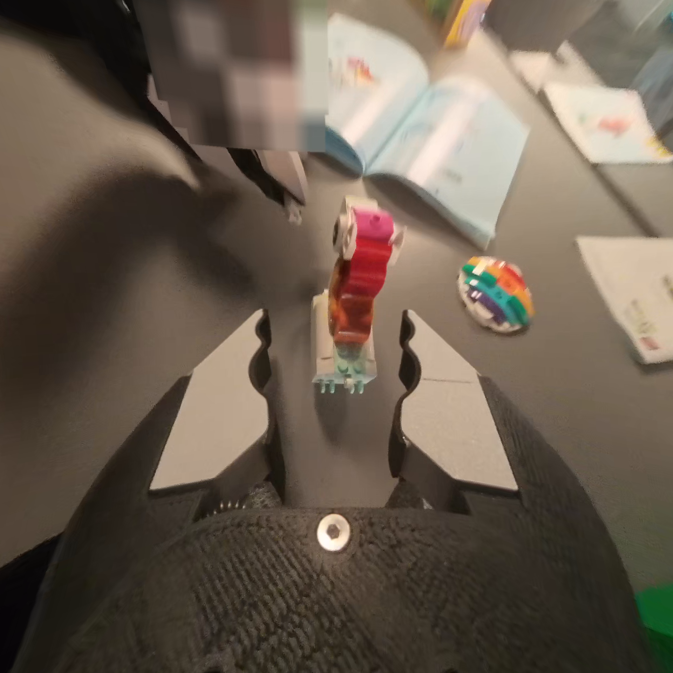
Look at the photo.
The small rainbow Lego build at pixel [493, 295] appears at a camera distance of 21.0 centimetres.
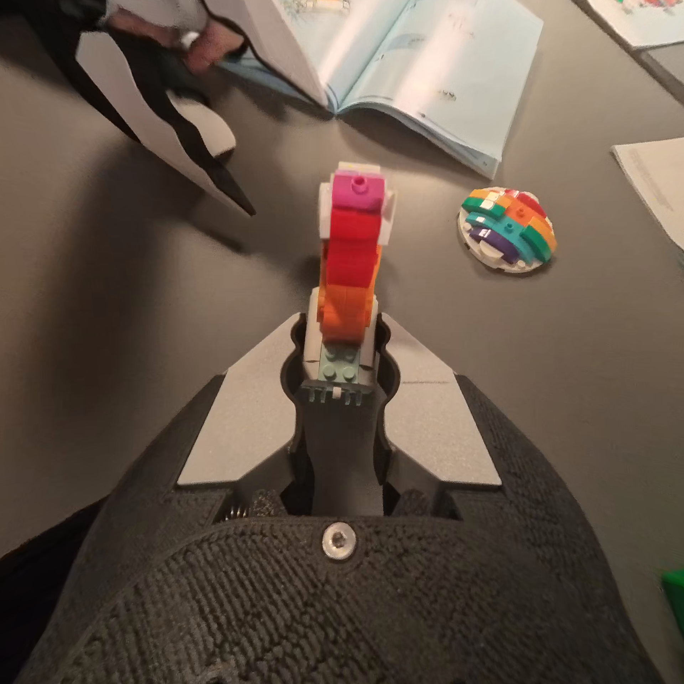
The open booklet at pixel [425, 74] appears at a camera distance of 19.8 centimetres.
